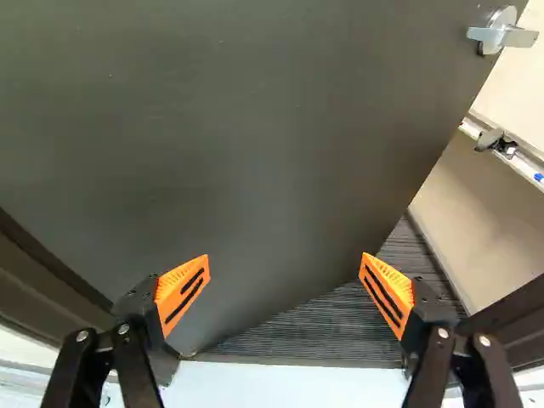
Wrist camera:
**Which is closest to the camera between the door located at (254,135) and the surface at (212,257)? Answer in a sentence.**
From the camera's viewpoint, the closer of the door located at (254,135) and the surface at (212,257) is the door located at (254,135).

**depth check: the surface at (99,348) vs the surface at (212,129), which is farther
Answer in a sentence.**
Comparing the surface at (212,129) and the surface at (99,348), the more distant object is the surface at (212,129).

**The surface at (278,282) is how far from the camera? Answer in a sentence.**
The camera sees the surface at (278,282) at a depth of 69.6 cm.

